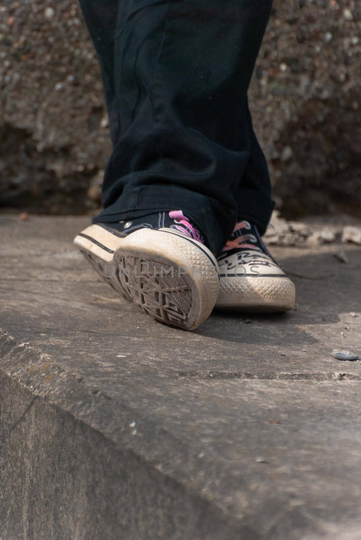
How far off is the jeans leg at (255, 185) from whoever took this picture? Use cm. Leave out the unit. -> 106.9
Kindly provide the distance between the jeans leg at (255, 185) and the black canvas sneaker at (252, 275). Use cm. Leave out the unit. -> 16.0
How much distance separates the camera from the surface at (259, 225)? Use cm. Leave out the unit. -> 107.1
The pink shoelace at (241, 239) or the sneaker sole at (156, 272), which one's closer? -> sneaker sole
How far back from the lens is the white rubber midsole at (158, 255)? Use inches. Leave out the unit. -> 33.0
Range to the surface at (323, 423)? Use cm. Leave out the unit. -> 68.4
